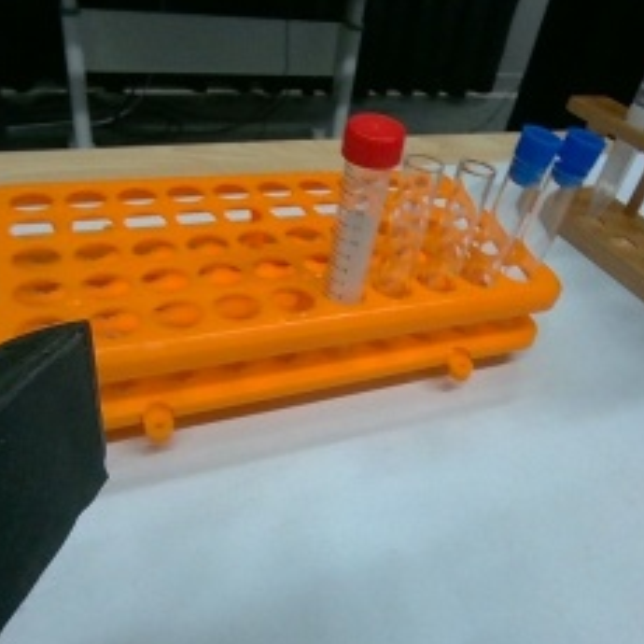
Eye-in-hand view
Compare the orange rack near column 183, row 259 with the red cap near column 376, row 133: which one is closer to the camera?
The red cap
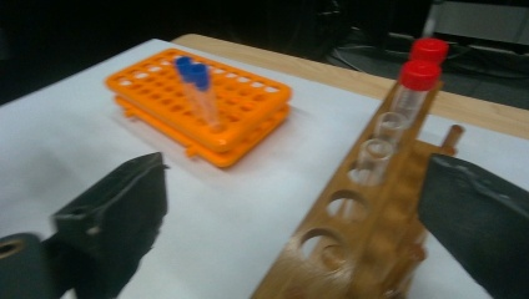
Compare the red screw cap near column 419, row 71 with the orange rack near column 252, row 96: which one is closer to the camera?
The red screw cap
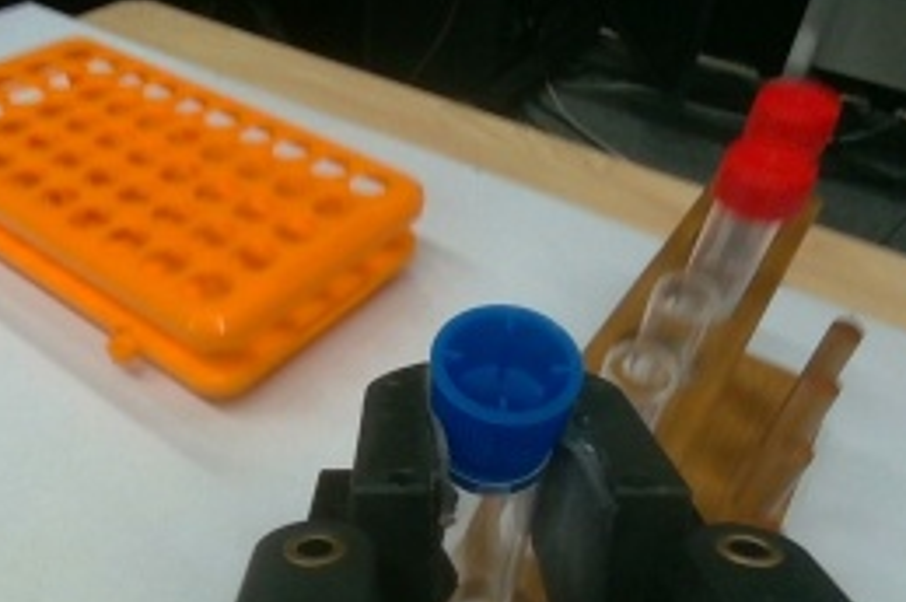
Compare the red cap near column 764, row 176 with the orange rack near column 204, row 225: which one is closer to the camera?
The red cap
